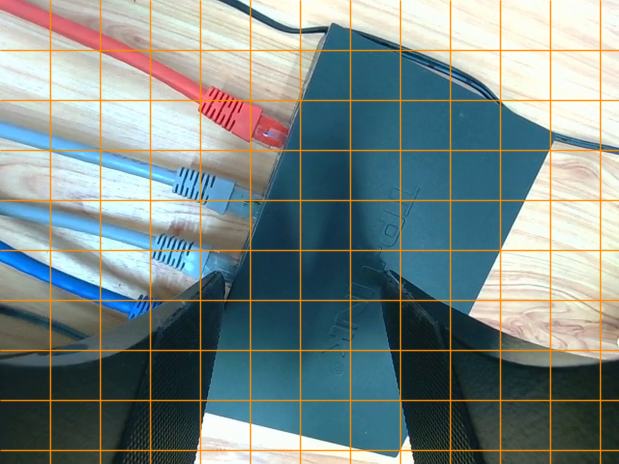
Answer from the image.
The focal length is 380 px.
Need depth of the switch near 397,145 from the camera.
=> 13.8 centimetres
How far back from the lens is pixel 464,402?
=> 7.4 centimetres
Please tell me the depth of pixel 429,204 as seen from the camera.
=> 14.5 centimetres
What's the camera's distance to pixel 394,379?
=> 16.1 centimetres
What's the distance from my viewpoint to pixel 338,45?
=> 12.8 centimetres
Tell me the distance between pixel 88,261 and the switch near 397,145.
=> 13.5 centimetres
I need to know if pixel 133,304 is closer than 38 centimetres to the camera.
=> yes
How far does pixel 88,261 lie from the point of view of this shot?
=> 15.8 centimetres
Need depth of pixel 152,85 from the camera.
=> 14.6 centimetres
